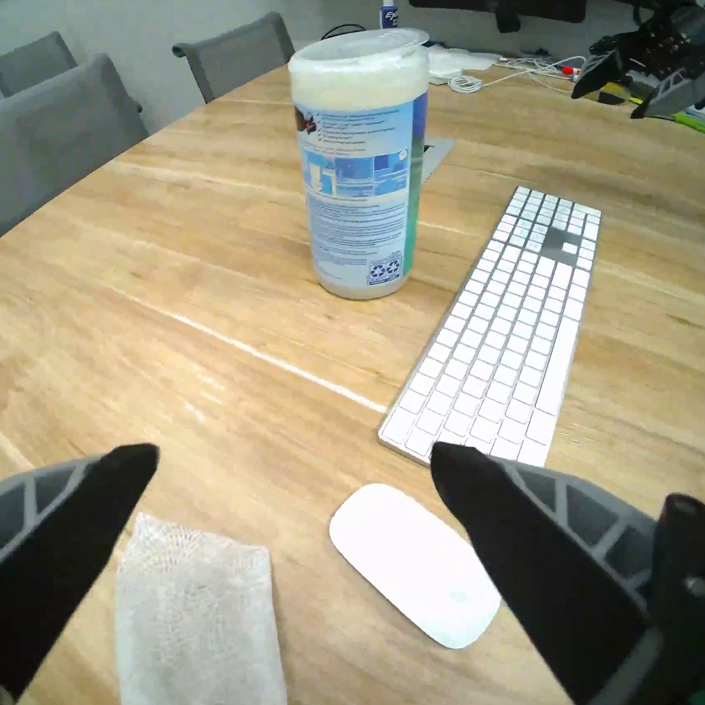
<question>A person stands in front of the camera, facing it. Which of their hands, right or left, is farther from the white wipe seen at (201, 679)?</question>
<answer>left</answer>
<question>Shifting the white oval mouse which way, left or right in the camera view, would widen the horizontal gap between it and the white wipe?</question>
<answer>right</answer>
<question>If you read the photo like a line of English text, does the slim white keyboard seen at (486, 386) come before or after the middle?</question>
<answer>after</answer>
